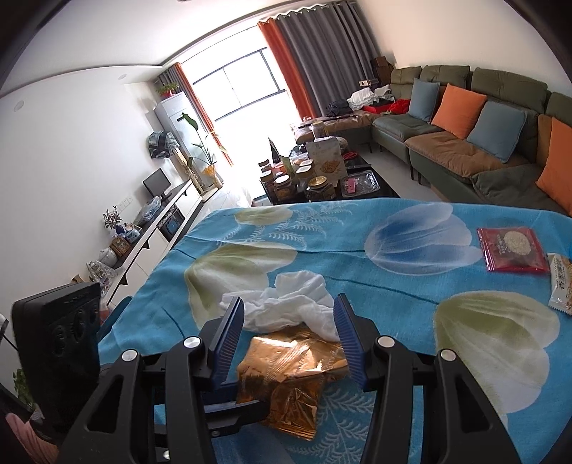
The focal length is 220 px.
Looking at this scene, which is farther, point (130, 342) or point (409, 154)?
point (409, 154)

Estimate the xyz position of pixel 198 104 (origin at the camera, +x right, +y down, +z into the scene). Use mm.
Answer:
(-1471, -2360, 2844)

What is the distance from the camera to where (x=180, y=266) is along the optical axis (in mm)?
327

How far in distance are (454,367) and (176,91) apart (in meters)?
4.029

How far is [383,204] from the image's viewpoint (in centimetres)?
25.0

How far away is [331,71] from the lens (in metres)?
2.552

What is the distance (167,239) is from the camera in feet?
6.812

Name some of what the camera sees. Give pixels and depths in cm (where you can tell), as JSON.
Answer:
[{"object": "pale snack bar packet", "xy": [560, 282]}, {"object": "cluttered coffee table", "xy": [315, 178], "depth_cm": 90.4}, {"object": "sofa", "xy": [465, 143]}, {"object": "red snack packet", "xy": [511, 250]}]

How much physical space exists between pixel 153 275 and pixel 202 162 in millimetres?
3252

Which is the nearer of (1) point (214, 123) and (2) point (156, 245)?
(2) point (156, 245)

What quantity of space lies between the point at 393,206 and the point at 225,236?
0.255 metres

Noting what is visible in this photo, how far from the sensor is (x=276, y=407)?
0.118 m

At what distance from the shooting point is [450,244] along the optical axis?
6.84 inches

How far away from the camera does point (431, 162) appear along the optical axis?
1.016 meters

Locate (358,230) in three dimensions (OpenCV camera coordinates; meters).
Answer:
(0.079, -0.019, 0.239)

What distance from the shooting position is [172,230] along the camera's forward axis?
85.27 inches

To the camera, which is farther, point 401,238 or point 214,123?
point 214,123
